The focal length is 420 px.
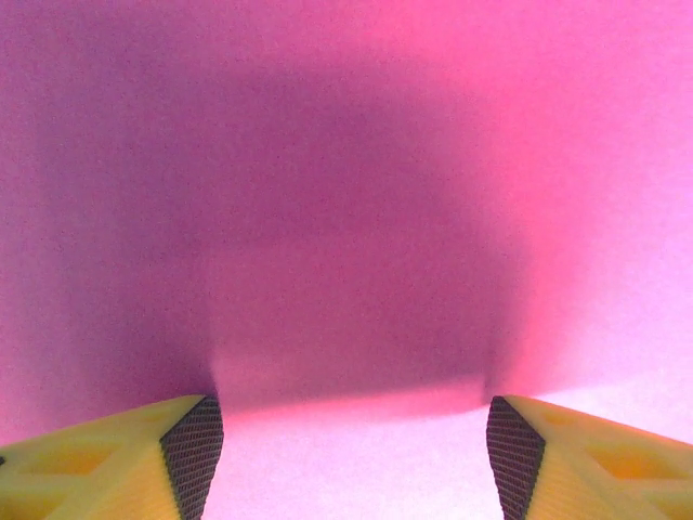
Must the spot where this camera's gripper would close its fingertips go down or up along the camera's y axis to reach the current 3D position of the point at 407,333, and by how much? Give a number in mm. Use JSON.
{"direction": "up", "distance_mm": 18}

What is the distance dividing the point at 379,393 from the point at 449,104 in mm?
63

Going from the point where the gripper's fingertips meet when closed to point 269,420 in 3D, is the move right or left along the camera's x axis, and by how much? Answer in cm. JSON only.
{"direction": "left", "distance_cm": 1.9}

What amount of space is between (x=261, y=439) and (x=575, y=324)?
76 mm

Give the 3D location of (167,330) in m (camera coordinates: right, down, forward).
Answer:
(-0.036, 0.015, 0.085)

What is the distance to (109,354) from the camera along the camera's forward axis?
0.280 feet

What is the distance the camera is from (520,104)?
7.9 centimetres

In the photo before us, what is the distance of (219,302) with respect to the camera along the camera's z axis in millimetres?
85

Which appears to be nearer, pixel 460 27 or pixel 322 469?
pixel 460 27

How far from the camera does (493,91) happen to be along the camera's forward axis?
0.078 metres

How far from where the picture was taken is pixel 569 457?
6.2cm

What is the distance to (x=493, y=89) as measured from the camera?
78 millimetres

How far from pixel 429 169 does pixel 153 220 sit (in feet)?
0.174

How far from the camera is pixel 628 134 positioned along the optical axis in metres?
0.083

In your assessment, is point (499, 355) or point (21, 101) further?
point (499, 355)

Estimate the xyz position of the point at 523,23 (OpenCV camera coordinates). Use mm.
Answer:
(32, -42, 75)

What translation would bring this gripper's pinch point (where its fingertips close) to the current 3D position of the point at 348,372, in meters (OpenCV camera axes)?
(-0.001, -0.010, 0.000)

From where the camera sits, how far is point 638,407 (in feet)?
0.343

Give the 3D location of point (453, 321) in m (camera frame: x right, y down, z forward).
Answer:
(0.023, 0.013, 0.091)

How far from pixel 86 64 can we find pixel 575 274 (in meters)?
0.102

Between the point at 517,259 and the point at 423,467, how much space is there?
56mm

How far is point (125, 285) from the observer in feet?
0.267

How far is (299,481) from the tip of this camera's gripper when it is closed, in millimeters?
24

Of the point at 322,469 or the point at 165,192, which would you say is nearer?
the point at 165,192
